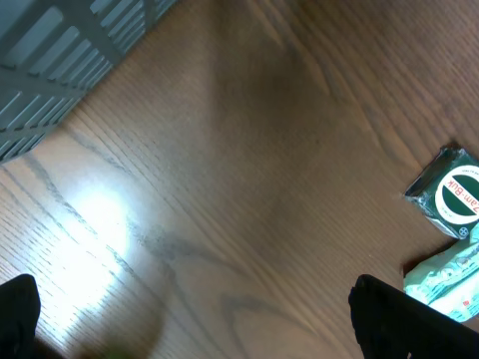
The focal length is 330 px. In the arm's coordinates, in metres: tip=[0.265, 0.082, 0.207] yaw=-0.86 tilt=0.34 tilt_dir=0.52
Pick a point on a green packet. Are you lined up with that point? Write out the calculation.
Green packet: at (456, 189)
Where the gripper would land: (176, 188)
Gap right in the picture ≈ 0.259 m
Gap up in the picture ≈ 0.004 m
Picture right, in the arm's axes = (cos(yaw), sin(yaw)) = (cos(-0.86), sin(-0.86)) = (0.652, -0.758)
Picture up, in the arm's axes = (-sin(yaw), cos(yaw)) = (0.758, 0.652)
Move = gap right × picture right + gap up × picture up = 0.259 × (0.652, -0.758) + 0.004 × (0.758, 0.652) = (0.172, -0.194) m
Goal = tip + move = (0.265, 0.082) + (0.172, -0.194) = (0.437, -0.112) m
Distance to move = √(0.172² + (-0.194)²) = 0.259 m
Lined up (within 0.02 m)? 0.259 ≥ 0.02, so no
